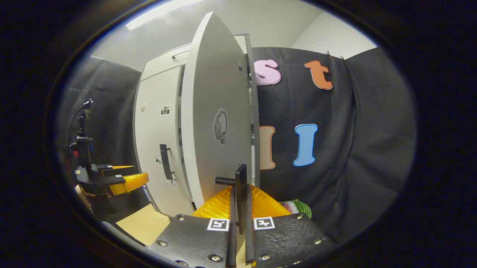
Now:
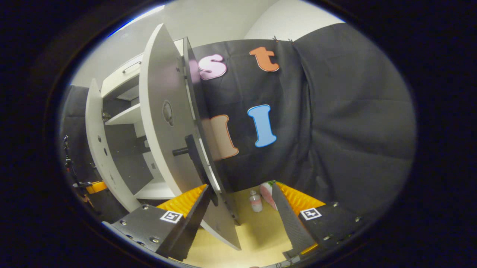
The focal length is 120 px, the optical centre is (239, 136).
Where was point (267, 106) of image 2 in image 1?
[315, 126]
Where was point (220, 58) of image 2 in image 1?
[274, 64]
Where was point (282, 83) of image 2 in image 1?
[332, 104]
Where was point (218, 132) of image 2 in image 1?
[262, 143]
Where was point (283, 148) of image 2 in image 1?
[318, 171]
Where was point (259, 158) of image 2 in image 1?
[293, 177]
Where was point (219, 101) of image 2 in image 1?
[269, 110]
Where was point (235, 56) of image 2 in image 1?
[290, 66]
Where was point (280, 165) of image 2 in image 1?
[309, 186]
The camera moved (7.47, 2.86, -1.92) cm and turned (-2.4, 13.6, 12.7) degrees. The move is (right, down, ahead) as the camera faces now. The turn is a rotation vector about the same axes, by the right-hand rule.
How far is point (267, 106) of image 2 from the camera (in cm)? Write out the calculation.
Match in image 1: (315, 126)
Lens distortion: too large to triangulate
Estimated depth ≈ 59.0 cm
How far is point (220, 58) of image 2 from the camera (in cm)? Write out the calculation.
Match in image 1: (274, 64)
Lens distortion: too large to triangulate
Estimated depth ≈ 55.3 cm
